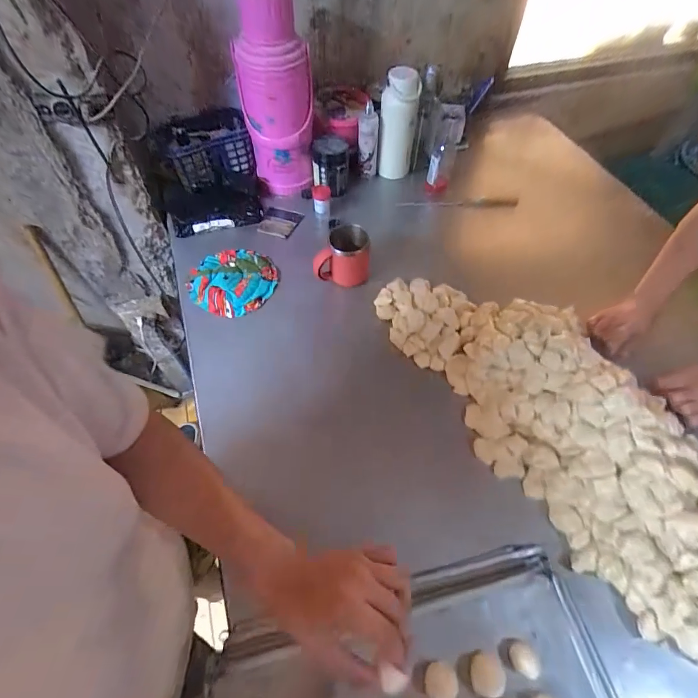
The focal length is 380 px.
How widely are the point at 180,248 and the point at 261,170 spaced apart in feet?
0.984

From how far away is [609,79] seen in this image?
138.9 centimetres

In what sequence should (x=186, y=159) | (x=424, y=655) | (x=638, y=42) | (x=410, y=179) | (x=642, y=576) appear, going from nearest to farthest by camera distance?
(x=424, y=655) < (x=642, y=576) < (x=186, y=159) < (x=410, y=179) < (x=638, y=42)

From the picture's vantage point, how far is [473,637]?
47.1 cm

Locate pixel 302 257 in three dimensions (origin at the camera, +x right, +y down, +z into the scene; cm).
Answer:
(-11.4, -22.2, 92.5)

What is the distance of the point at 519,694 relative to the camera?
0.444 metres

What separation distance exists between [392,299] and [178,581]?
58.1 cm

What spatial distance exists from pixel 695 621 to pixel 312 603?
50.5 cm

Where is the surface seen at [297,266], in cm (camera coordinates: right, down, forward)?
(-12.7, -20.4, 93.4)

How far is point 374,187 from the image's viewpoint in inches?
43.33

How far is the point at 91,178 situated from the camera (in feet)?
2.749

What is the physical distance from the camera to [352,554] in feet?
1.253

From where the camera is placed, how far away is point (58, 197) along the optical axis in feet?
2.795

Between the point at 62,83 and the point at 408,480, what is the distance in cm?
101.8

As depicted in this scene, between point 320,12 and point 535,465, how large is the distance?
123.2 cm

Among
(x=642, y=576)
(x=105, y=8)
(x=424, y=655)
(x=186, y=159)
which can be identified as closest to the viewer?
(x=424, y=655)

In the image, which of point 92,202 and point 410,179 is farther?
point 410,179

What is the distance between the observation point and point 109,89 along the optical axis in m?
0.810

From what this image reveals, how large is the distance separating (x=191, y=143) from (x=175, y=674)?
1.036 m

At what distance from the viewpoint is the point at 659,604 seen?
0.499 meters

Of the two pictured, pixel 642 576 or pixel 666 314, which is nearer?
pixel 642 576

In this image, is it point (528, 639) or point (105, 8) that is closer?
point (528, 639)

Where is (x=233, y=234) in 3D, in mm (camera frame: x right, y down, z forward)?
(-289, -285, 946)
